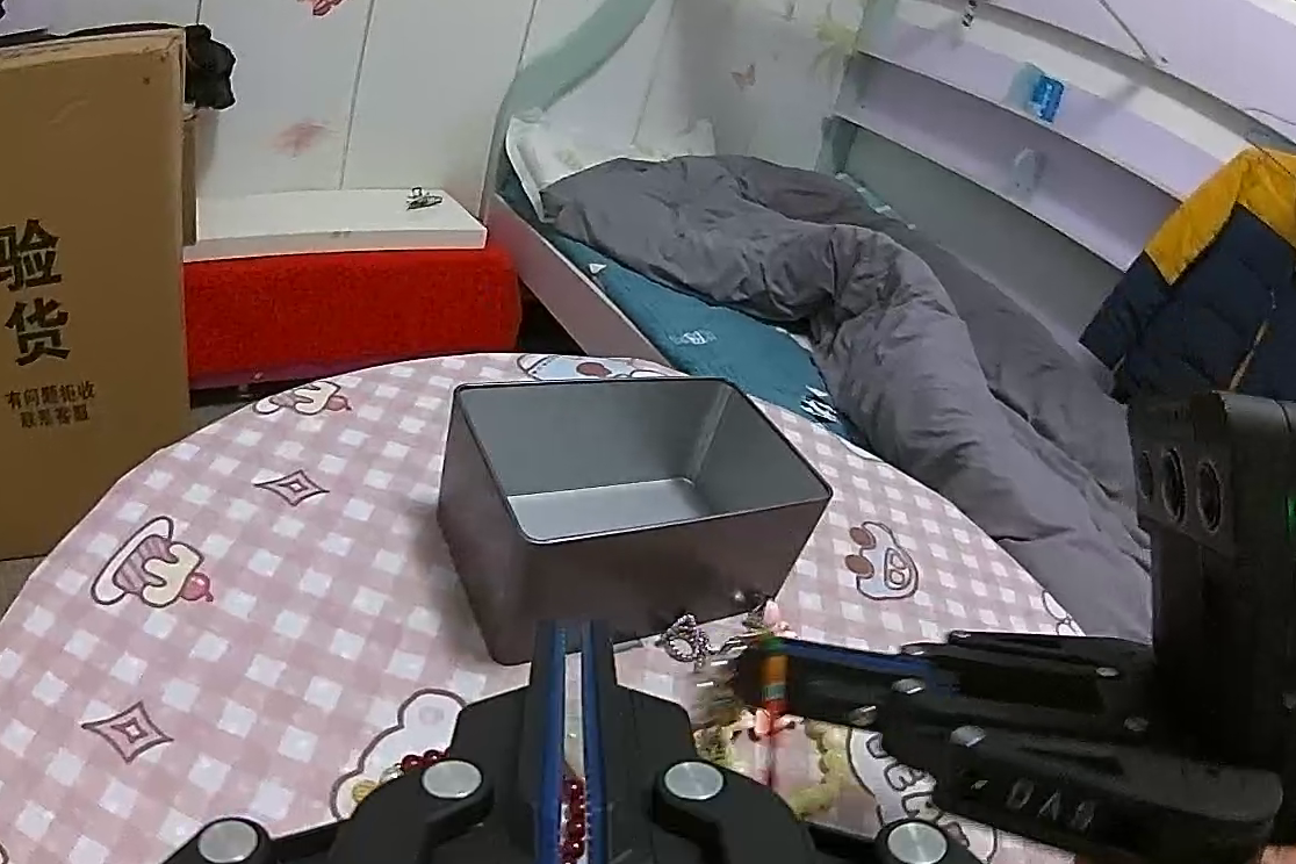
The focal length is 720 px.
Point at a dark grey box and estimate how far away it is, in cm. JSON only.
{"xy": [712, 486], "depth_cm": 37.2}
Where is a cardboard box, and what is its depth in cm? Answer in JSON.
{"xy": [34, 166], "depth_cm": 67.4}
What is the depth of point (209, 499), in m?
0.298
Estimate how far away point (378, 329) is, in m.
1.486
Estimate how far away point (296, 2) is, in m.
1.255
